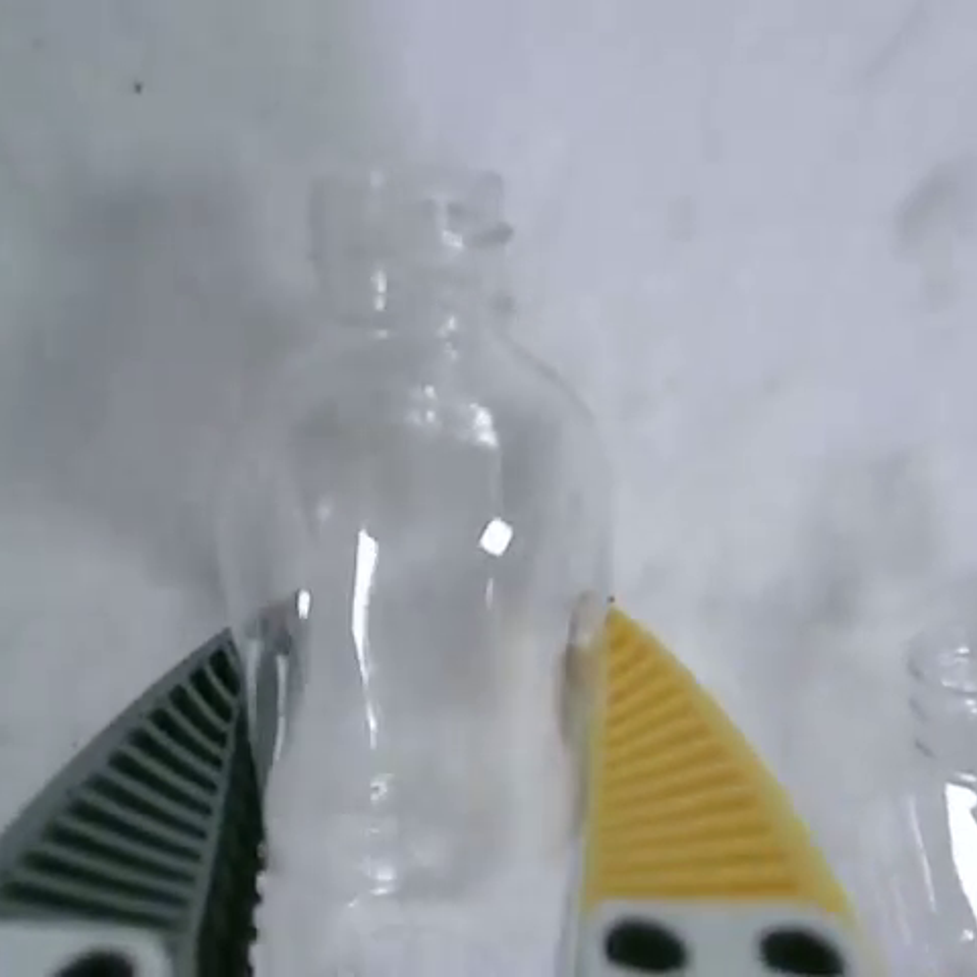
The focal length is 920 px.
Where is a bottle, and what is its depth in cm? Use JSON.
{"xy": [414, 497], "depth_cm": 13.8}
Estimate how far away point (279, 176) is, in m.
0.12
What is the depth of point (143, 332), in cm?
12.6
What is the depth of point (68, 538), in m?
0.13
